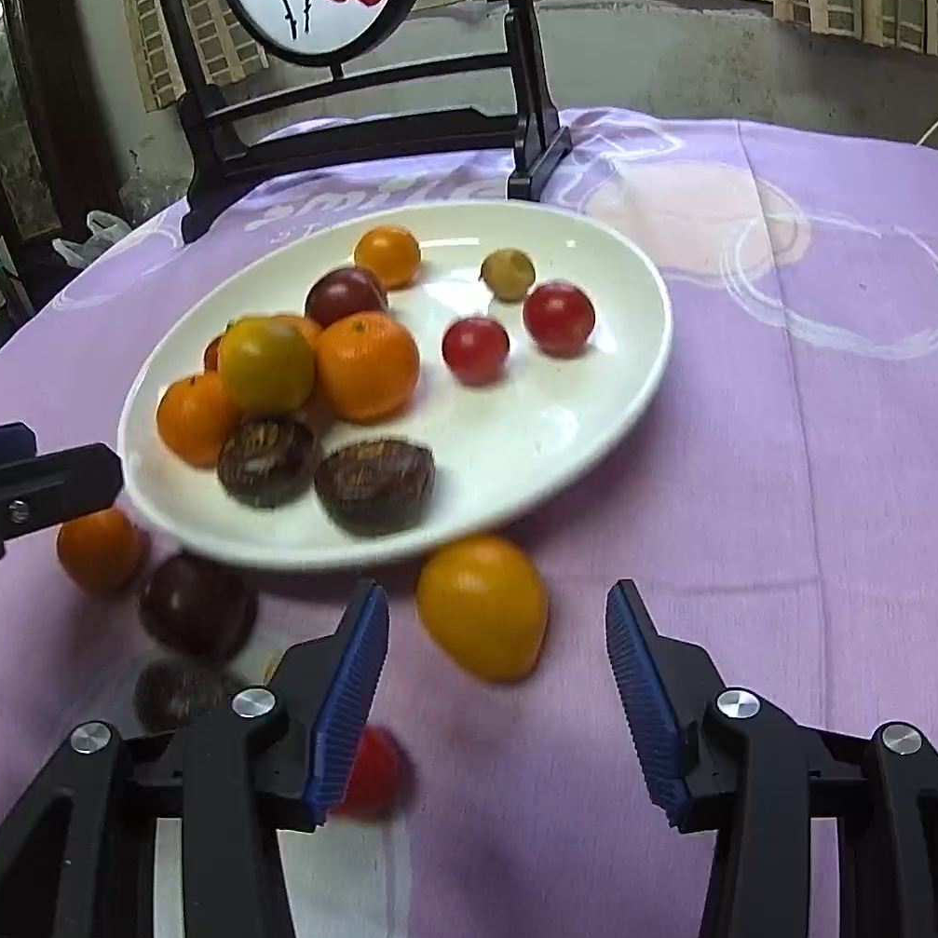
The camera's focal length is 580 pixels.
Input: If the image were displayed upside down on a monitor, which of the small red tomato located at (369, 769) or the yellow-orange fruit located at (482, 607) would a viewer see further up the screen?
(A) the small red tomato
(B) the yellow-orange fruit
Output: A
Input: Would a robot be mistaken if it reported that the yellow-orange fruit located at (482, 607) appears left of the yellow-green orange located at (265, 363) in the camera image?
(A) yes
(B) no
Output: A
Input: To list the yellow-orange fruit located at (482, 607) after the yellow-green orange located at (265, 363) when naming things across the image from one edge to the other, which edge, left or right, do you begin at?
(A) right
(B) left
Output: B
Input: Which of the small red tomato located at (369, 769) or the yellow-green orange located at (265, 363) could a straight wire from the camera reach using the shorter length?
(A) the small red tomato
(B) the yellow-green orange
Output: A
